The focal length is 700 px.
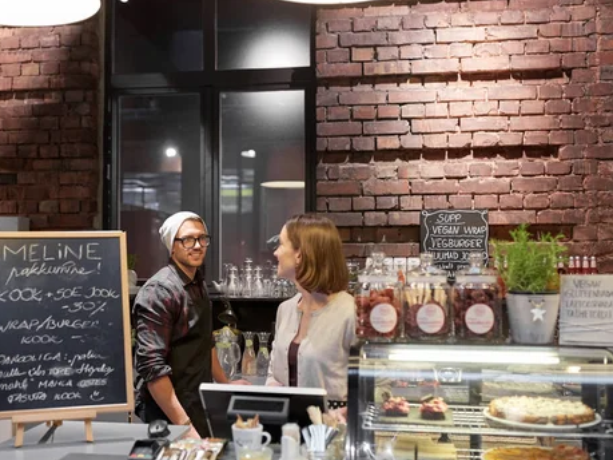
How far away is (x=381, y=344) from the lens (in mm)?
2118

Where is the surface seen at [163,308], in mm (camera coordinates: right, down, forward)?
(-656, 359, 3185)

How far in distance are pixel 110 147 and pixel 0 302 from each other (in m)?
2.76

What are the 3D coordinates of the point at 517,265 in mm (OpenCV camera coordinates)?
(636, 107, 2138)

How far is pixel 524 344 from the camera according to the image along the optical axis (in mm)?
2075

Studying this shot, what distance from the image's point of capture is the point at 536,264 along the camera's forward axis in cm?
212

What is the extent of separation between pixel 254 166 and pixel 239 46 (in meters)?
0.86

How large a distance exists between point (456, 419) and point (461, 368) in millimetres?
159

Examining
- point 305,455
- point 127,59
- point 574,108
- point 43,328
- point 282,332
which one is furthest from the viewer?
point 127,59

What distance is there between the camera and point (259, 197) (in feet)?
16.2

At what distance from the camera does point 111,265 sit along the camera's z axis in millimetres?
2554

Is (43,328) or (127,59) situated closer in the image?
(43,328)

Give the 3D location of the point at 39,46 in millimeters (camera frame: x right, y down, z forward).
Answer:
(-1859, -1278, 4827)

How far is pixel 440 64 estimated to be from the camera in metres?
4.42

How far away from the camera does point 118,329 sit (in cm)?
251

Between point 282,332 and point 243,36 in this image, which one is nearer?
point 282,332

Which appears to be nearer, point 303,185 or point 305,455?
point 305,455

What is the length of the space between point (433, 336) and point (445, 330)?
0.13 ft

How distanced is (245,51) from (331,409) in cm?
308

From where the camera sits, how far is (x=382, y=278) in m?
2.20

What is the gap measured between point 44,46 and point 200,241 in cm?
234

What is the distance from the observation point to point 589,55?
4326 millimetres

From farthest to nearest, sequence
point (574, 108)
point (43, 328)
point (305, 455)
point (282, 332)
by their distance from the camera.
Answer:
point (574, 108), point (282, 332), point (43, 328), point (305, 455)
